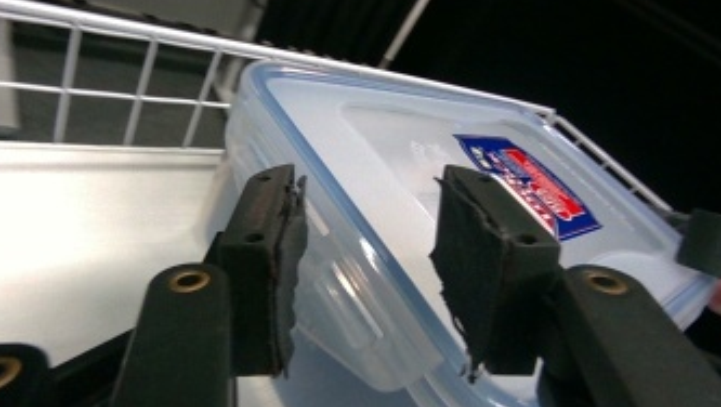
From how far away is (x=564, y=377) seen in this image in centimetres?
7.7

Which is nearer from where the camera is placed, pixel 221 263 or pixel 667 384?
pixel 667 384

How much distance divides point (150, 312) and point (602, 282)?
0.068 m

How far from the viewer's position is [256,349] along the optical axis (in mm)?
84

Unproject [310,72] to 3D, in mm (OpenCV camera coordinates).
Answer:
(-29, -74, 264)

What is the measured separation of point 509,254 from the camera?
8.1 cm

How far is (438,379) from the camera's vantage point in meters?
0.145

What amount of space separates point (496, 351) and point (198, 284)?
0.055 metres

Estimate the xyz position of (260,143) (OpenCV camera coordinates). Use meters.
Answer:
(-0.046, -0.027, 0.212)

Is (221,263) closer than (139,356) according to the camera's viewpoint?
No

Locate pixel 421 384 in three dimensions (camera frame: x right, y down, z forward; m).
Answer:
(0.019, 0.056, 0.150)

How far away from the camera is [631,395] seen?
0.056 metres

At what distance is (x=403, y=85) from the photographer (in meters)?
0.325

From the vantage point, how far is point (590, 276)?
0.077m

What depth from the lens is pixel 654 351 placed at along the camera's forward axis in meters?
0.062

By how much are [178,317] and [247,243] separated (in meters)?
0.018

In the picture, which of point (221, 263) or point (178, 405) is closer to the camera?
point (178, 405)

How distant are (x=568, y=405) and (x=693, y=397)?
2.2 centimetres

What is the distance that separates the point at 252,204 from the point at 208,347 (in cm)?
3.8

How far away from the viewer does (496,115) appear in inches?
15.90

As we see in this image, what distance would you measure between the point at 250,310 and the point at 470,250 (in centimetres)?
4.4
